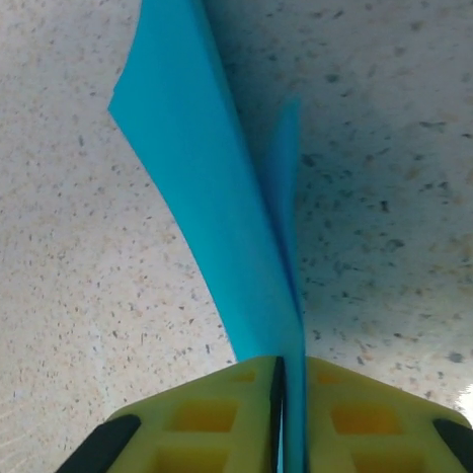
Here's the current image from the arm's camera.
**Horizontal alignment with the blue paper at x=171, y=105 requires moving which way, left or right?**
Left.

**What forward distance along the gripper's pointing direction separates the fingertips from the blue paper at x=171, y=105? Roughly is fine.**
0.10 m.

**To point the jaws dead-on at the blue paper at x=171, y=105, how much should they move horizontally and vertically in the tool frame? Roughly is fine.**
Left 0.05 m / up 0.04 m.

